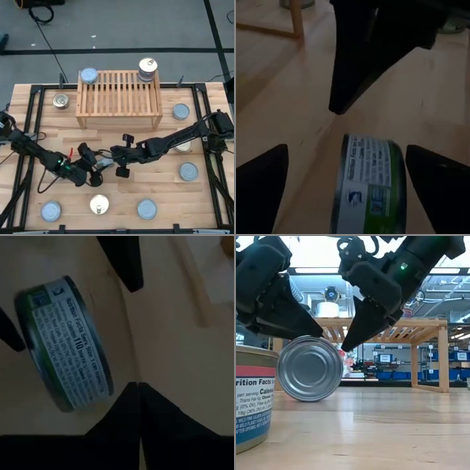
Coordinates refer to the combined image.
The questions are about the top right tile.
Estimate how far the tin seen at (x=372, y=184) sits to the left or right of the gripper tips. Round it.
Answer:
right by 0.01 m
